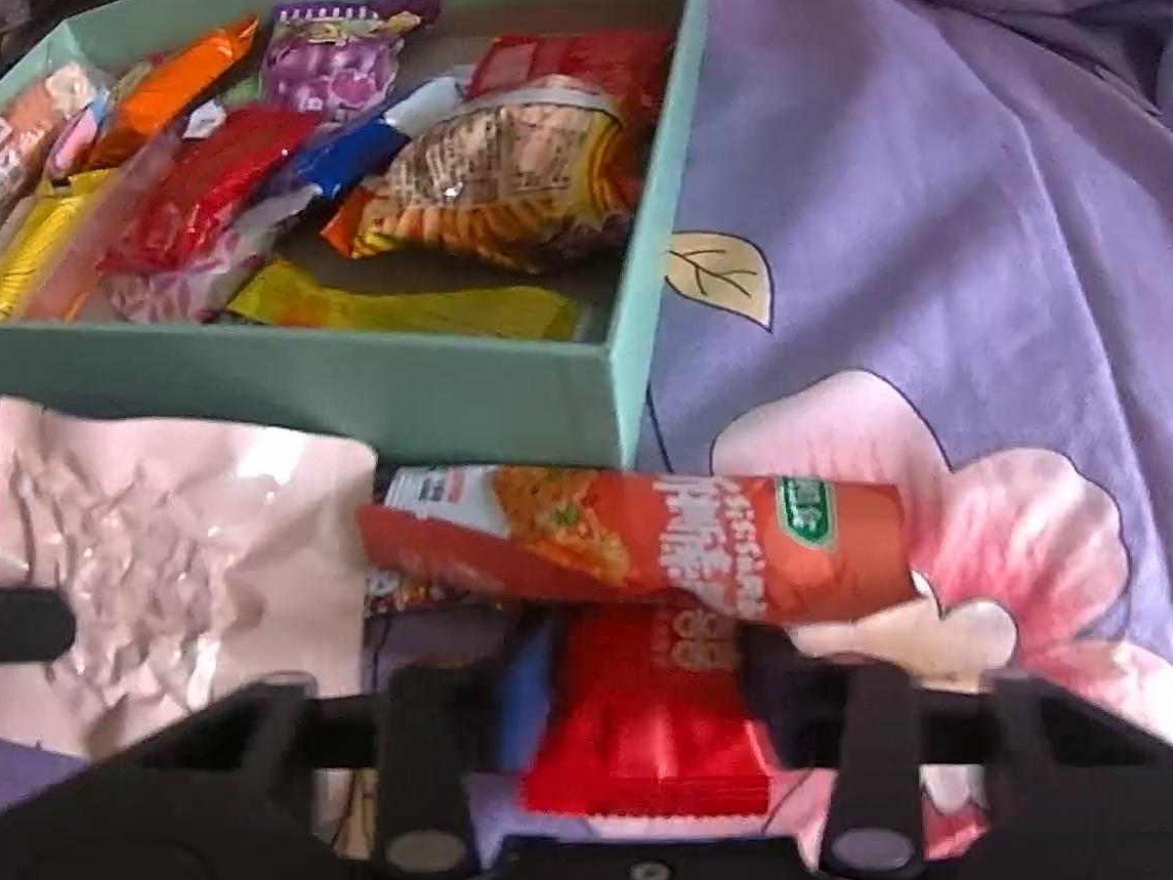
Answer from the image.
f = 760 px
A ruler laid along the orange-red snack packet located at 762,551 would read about twelve centimetres.
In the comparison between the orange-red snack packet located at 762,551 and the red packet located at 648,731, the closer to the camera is the red packet.
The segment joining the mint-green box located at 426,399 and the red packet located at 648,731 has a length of nine centimetres.
